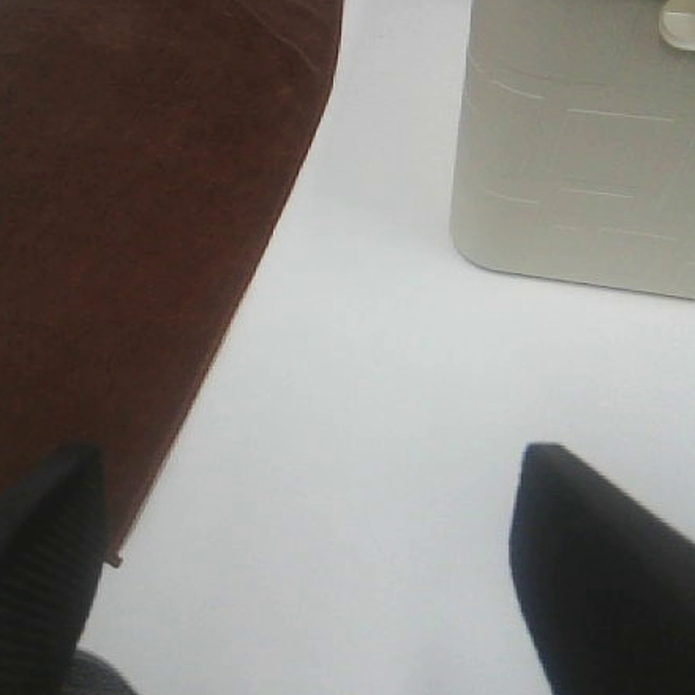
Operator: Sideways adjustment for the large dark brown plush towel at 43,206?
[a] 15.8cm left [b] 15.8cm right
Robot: [a] 15.8cm left
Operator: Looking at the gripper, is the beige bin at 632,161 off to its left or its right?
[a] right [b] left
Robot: [a] right
